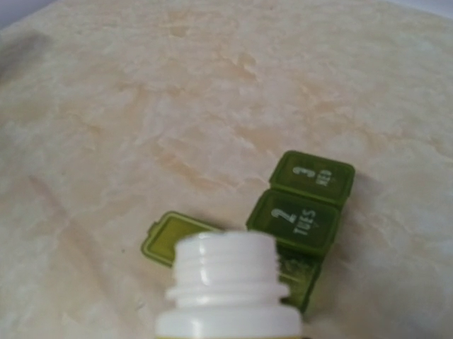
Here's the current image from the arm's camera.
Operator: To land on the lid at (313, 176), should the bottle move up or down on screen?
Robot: up
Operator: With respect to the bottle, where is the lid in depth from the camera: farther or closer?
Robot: farther
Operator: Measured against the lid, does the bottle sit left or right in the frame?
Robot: left
